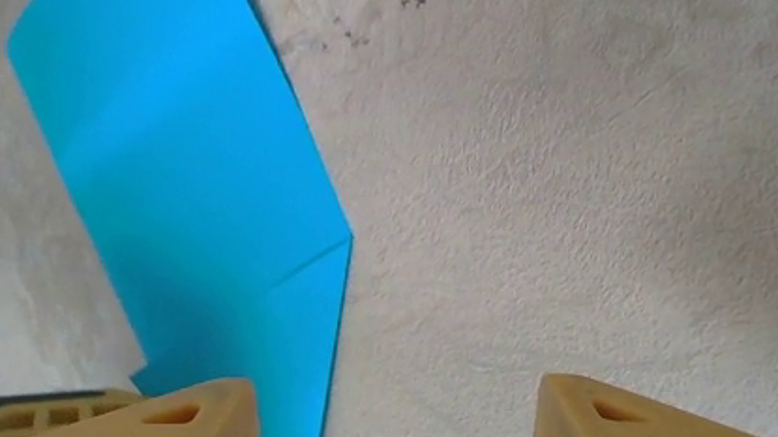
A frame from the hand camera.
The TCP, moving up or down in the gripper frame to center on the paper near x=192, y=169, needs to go 0.022 m down.
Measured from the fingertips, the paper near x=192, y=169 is 0.119 m away.
